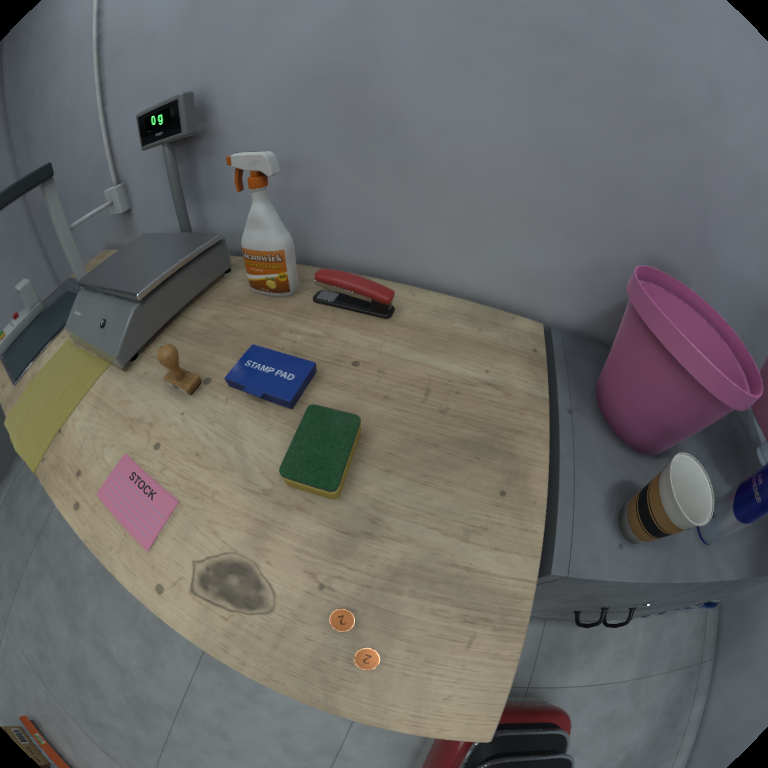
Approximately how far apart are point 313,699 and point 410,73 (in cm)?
76.4

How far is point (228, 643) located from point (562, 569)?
1.169 ft

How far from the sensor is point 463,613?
237 mm

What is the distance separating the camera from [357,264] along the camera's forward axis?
0.59m

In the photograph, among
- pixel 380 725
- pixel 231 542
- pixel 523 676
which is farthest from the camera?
pixel 523 676

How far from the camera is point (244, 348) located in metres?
0.45

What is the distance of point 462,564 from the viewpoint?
0.27 meters

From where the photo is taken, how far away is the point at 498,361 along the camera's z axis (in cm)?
46.2

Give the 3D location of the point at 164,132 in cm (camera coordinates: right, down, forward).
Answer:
(-44.2, -50.6, 36.2)

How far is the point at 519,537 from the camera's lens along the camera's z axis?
0.29 meters

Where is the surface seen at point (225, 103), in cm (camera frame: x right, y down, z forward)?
(-30.9, -54.8, 37.0)

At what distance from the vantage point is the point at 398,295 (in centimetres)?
56.0

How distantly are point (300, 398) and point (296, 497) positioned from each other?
0.14m

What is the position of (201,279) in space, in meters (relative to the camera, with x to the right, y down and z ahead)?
(-0.364, -0.208, 0.521)

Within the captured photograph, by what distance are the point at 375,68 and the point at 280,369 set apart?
0.49 meters

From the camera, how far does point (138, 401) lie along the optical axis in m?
0.37

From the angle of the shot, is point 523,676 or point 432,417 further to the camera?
point 523,676

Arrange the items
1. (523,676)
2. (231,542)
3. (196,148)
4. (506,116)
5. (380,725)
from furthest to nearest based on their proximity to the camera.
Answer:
(523,676)
(196,148)
(506,116)
(231,542)
(380,725)

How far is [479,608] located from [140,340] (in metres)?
0.62

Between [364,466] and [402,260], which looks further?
[402,260]

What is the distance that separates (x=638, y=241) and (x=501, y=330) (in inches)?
11.96

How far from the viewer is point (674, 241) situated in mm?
316
